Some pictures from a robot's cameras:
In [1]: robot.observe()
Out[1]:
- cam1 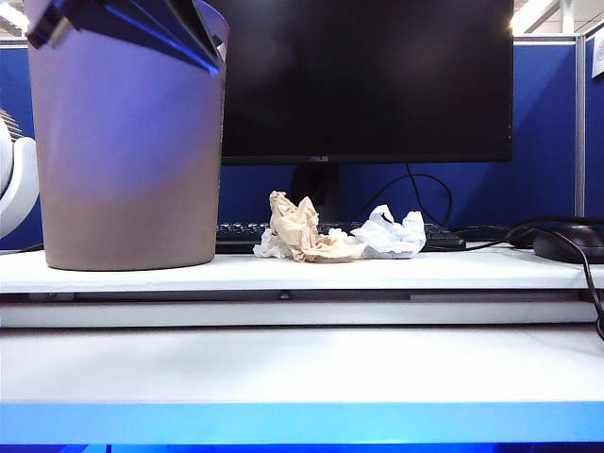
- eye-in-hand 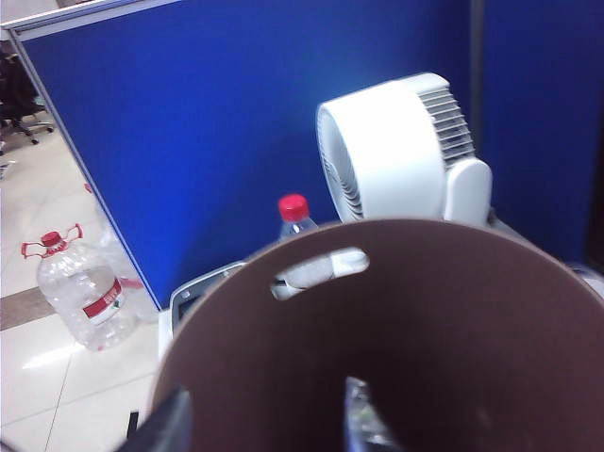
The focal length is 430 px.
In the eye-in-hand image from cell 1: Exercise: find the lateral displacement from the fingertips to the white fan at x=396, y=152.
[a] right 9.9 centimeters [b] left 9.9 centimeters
[a]
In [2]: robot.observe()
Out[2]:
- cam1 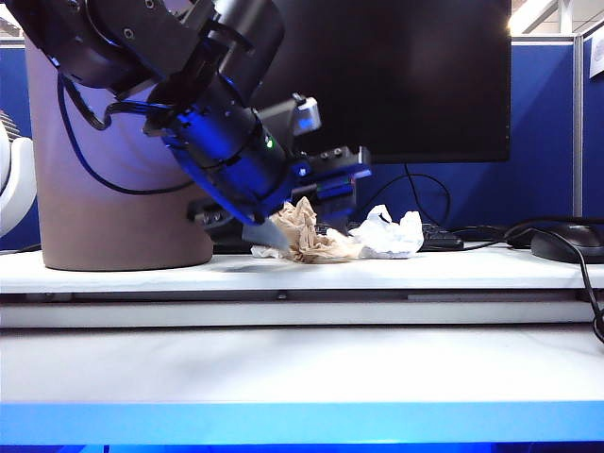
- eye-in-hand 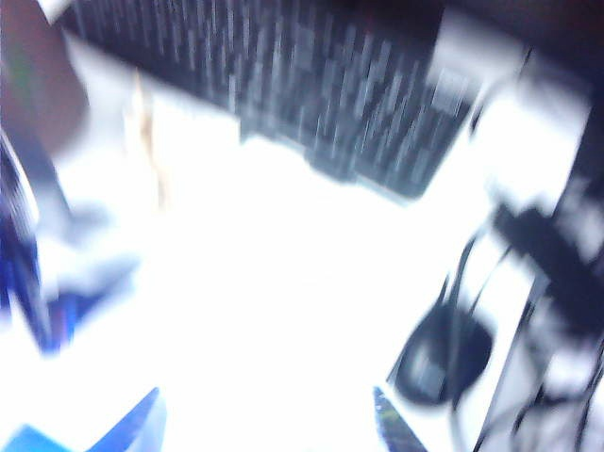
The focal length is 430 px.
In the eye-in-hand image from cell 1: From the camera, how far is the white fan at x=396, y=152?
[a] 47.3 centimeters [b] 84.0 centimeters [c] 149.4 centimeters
[a]
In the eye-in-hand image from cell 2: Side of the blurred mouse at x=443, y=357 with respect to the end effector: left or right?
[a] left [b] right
[b]
